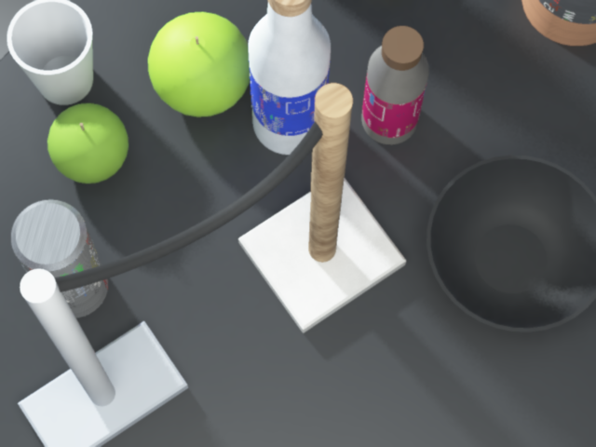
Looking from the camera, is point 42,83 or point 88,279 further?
point 42,83

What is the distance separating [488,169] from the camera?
3.610ft

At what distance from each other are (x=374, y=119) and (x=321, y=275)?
5.15 inches

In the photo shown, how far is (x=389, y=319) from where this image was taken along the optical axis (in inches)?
43.34

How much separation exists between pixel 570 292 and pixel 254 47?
0.31m

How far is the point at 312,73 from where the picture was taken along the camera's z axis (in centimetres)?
101.2

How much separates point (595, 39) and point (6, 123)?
494mm

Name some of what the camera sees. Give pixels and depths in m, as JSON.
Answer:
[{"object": "cup", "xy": [54, 47], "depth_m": 1.155}]

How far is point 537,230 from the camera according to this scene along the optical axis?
112.1 centimetres

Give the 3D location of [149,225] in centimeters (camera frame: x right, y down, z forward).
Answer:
(-11.9, 0.2, 112.4)

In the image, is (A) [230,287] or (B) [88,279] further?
(A) [230,287]

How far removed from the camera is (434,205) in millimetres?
1081

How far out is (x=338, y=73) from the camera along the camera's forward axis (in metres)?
1.17

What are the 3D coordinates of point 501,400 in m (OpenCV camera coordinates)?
(0.157, 0.137, 1.081)

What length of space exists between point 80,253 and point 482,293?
32.3 cm

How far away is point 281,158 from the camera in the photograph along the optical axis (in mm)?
1144

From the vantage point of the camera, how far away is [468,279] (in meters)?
1.11

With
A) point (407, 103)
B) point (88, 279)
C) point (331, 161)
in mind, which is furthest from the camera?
point (407, 103)
